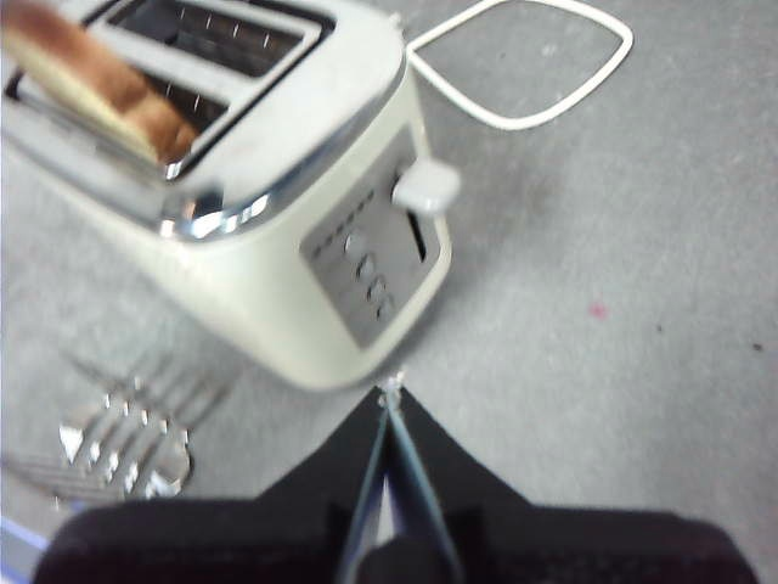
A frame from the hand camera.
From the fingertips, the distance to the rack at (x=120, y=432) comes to 0.323 m.
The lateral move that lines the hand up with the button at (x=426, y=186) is 0.013 m to the right.
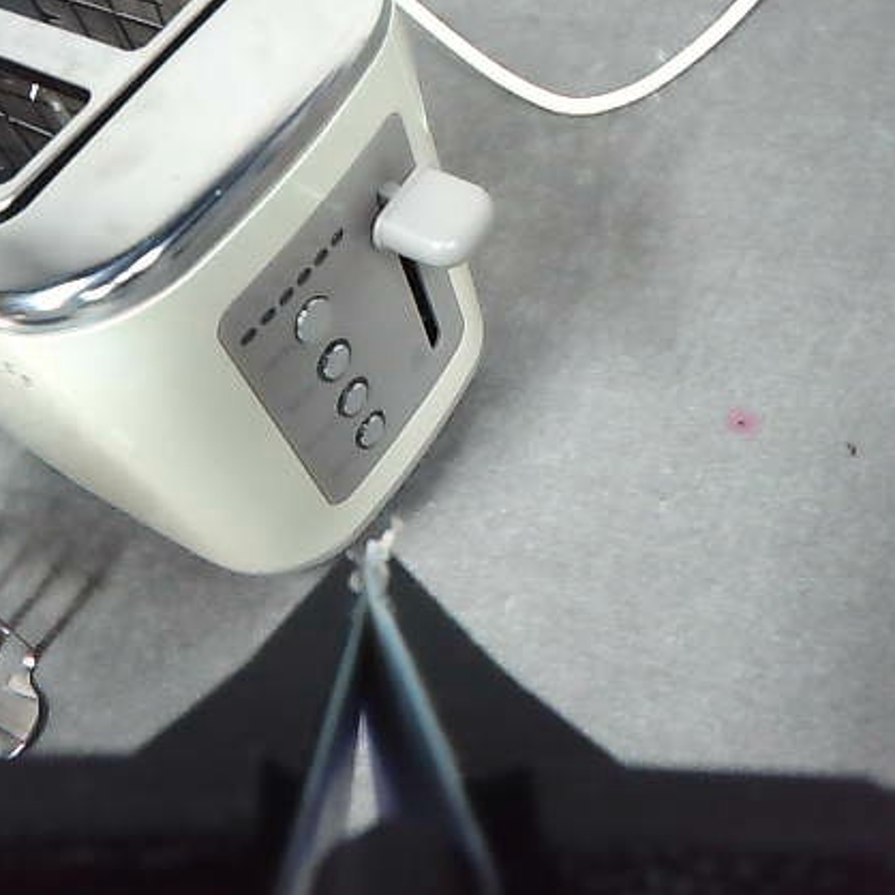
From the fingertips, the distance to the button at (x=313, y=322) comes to 0.146 m.
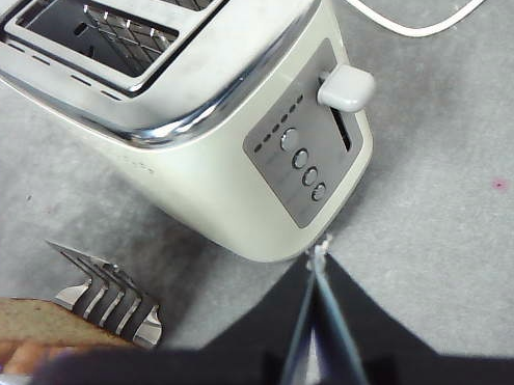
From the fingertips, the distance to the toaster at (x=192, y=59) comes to 0.151 m.
